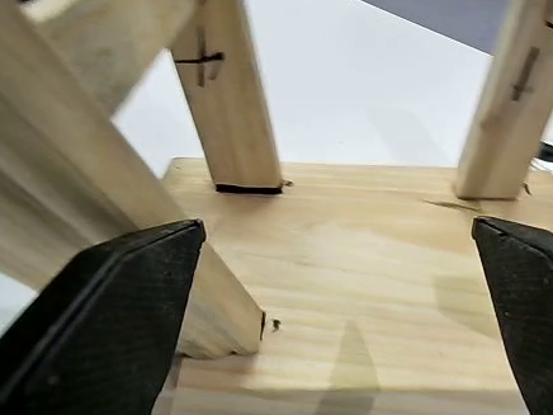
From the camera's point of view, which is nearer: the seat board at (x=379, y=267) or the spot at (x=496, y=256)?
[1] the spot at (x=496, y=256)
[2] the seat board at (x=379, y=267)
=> 1
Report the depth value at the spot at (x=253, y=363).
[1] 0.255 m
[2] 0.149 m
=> 2
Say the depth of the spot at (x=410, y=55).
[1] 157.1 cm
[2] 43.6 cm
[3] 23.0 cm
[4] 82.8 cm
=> 2
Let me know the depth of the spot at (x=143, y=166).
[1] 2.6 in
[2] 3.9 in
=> 2
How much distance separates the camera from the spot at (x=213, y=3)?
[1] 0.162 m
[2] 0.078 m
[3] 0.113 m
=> 1
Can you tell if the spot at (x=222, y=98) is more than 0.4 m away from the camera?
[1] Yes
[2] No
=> 2
